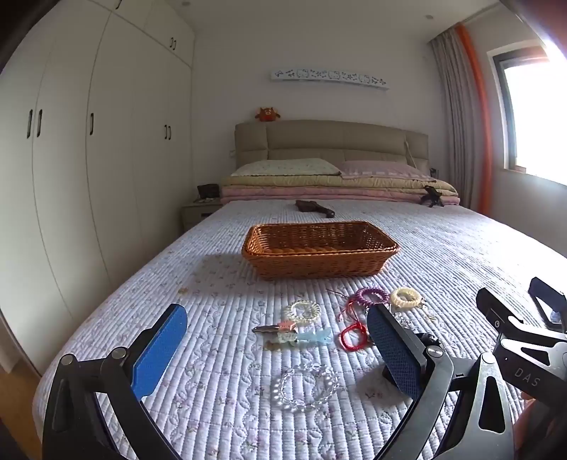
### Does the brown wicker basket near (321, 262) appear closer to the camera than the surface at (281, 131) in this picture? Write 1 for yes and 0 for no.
1

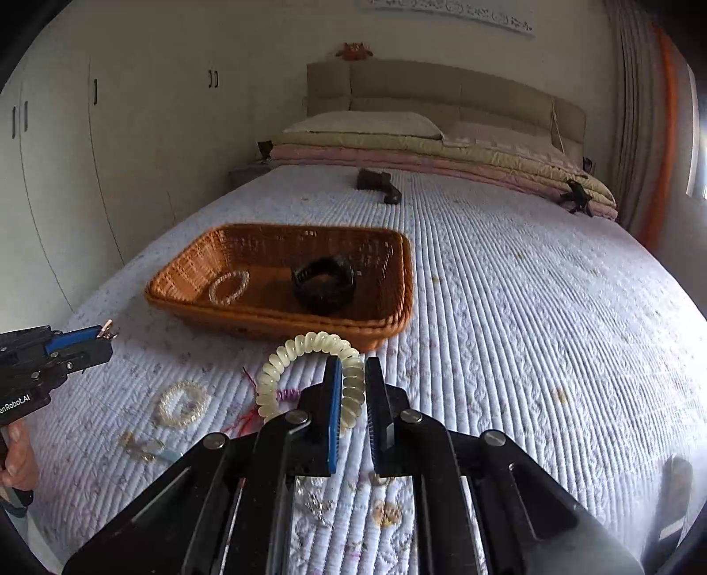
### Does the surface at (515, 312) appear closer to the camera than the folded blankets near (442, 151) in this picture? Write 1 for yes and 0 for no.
1

